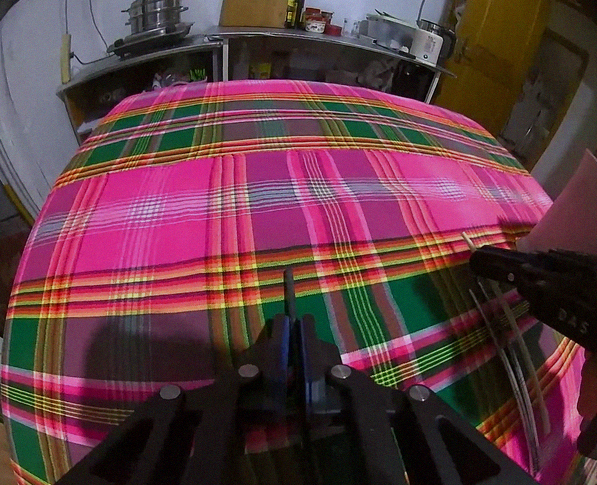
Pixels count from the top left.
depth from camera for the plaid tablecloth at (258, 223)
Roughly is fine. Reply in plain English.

Its depth is about 163 mm.

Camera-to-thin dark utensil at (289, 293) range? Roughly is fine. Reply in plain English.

The depth is 131 mm.

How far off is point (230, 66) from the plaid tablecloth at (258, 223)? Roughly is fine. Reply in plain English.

Somewhere around 1251 mm.

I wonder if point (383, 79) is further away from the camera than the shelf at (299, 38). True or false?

true

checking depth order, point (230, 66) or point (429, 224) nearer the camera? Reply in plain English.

The nearer one is point (429, 224).

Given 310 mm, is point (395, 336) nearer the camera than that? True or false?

true

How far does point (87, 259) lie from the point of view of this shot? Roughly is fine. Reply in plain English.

Estimated at 127 mm.

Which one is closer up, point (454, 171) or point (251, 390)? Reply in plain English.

The closer one is point (251, 390).

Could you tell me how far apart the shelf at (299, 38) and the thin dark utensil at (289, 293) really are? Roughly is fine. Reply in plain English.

My estimate is 1051 mm.

